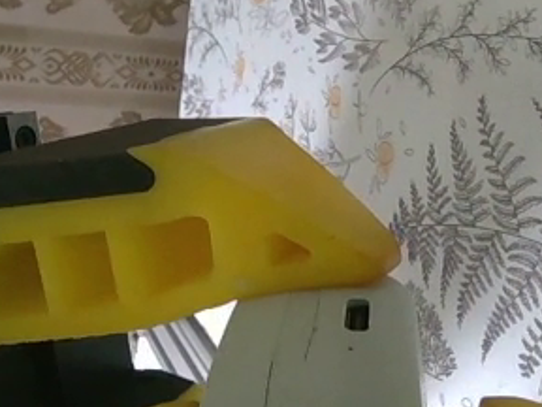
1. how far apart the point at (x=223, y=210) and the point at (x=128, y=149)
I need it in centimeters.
approx. 1.5 centimeters
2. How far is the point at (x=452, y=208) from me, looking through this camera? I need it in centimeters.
approx. 30.0 centimeters
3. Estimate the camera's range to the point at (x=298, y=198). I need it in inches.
approx. 4.1 inches
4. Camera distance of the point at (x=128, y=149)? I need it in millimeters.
approx. 100 millimeters
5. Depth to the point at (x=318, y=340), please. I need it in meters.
approx. 0.092 meters
